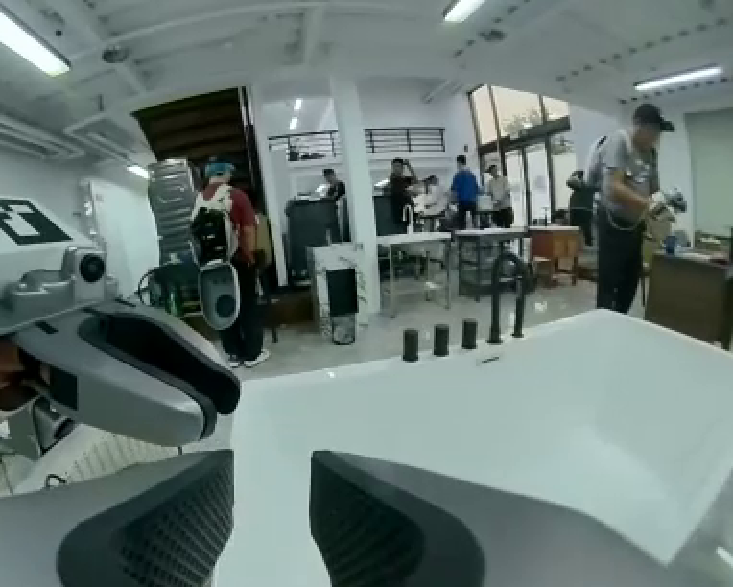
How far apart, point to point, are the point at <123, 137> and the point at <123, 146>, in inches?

about 7.6in

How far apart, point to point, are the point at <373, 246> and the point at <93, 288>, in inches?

about 118.6in

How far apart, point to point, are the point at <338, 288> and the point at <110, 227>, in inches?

about 158.6in

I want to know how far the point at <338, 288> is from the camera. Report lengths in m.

about 2.610m

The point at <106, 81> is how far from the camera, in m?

about 1.690m

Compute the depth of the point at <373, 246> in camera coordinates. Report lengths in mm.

about 3083mm

